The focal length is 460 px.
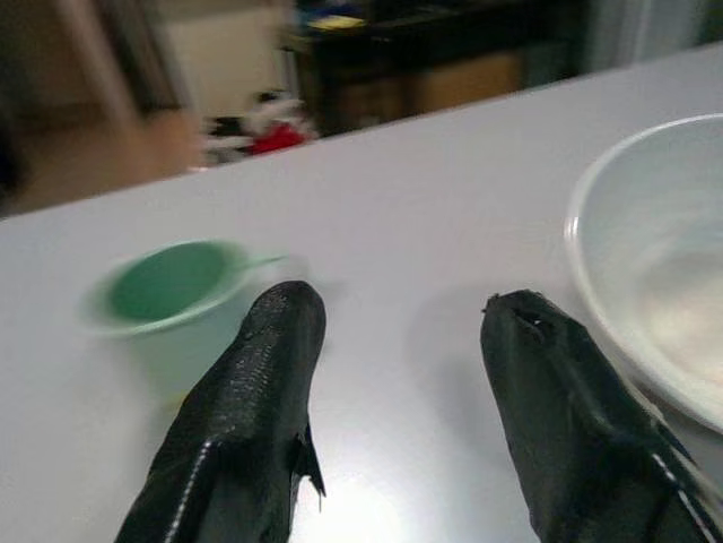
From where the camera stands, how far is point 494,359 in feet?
0.311

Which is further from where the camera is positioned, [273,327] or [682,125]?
[682,125]

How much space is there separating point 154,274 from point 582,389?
24.3 centimetres

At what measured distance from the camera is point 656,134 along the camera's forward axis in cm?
22.2

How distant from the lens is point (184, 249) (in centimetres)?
25.8

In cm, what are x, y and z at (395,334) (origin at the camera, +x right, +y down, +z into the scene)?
(1.9, 4.0, 29.1)

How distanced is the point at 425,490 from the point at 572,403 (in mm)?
161

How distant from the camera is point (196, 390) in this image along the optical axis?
0.214 feet

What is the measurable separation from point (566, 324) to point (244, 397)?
52 millimetres

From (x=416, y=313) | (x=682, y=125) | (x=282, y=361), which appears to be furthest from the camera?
(x=416, y=313)

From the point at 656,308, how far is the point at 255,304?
0.234 m

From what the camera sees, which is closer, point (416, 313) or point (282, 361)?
point (282, 361)

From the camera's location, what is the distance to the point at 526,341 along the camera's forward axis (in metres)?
0.079

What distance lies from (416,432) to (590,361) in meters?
0.174

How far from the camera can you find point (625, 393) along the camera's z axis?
2.52 inches

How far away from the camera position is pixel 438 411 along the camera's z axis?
0.238 metres

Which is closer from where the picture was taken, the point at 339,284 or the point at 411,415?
the point at 411,415

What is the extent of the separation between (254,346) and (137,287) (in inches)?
8.28

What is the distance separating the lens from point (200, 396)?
2.48 inches

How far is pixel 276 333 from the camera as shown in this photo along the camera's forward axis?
0.241ft

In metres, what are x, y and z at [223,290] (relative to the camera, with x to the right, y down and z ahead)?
(-0.072, 0.009, 0.234)

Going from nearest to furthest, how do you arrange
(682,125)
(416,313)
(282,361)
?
(282,361), (682,125), (416,313)

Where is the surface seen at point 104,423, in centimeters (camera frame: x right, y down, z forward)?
(-14.5, 8.4, 25.4)
